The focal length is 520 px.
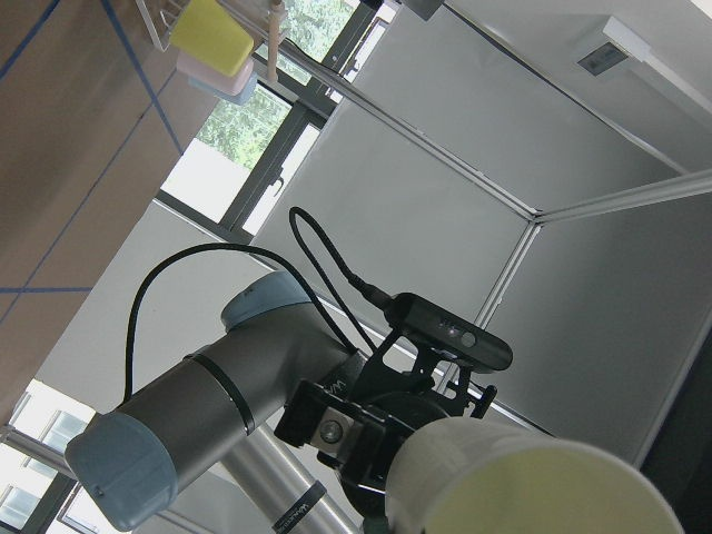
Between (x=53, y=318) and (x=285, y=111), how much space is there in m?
1.994

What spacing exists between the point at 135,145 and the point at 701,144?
2.929 meters

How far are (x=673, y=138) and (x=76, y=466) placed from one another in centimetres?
327.6

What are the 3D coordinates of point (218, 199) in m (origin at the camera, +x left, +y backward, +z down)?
(0.734, -2.752, -0.374)

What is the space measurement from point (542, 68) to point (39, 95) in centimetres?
289.8

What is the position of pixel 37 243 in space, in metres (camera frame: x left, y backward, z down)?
(0.502, -0.812, -0.042)

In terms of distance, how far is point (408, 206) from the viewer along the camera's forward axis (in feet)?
9.009

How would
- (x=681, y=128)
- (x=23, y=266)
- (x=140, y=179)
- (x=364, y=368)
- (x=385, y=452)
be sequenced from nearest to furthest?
(x=385, y=452)
(x=364, y=368)
(x=23, y=266)
(x=140, y=179)
(x=681, y=128)

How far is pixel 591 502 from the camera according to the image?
0.193 meters

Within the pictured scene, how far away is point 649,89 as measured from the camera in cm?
261.9

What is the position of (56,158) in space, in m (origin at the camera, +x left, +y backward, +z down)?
(0.415, -0.713, -0.154)

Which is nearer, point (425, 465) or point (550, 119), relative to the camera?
point (425, 465)

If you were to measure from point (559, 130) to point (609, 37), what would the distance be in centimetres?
68.0

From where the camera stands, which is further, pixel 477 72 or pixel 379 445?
pixel 477 72

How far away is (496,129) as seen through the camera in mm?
2909

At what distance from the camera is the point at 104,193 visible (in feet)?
3.122

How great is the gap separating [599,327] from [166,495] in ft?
9.610

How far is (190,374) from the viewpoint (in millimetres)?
412

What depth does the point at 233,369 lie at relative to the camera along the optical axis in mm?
422

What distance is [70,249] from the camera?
96.3cm

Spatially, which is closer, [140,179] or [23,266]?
[23,266]

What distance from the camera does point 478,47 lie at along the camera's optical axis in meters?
2.912

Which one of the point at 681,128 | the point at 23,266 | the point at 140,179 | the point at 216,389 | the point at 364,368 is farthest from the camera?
the point at 681,128
